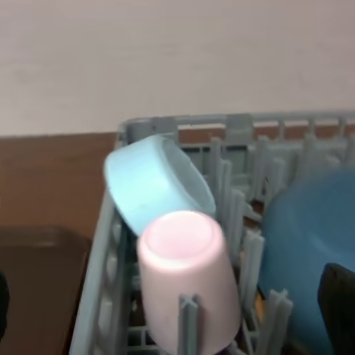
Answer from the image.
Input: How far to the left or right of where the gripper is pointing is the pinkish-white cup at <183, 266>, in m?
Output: 0.016m to the right
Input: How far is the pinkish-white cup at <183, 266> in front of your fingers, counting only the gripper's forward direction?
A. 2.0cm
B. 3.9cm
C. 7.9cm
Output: C. 7.9cm
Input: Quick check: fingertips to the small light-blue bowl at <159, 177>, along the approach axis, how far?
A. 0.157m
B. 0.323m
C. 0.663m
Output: A. 0.157m
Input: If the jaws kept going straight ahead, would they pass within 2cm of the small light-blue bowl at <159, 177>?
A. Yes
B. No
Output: B. No
